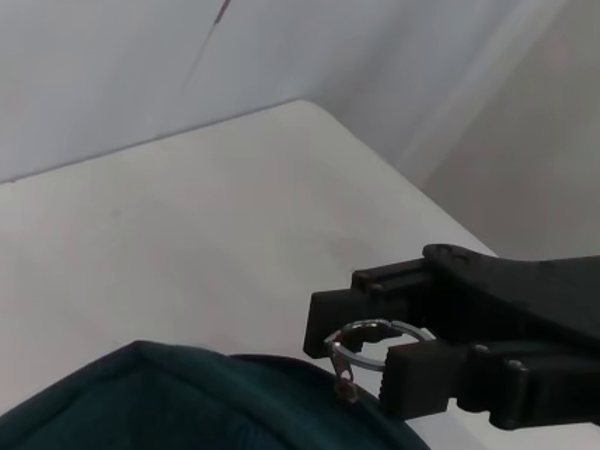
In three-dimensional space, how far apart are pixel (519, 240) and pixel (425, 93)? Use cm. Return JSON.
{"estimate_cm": 61.8}

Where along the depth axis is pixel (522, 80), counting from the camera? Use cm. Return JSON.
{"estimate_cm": 159.5}

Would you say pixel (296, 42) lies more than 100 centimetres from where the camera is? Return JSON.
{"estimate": false}

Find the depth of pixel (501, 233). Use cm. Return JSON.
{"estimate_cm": 172.3}

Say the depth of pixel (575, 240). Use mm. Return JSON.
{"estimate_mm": 1661}

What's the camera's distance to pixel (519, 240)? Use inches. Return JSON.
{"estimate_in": 67.3}

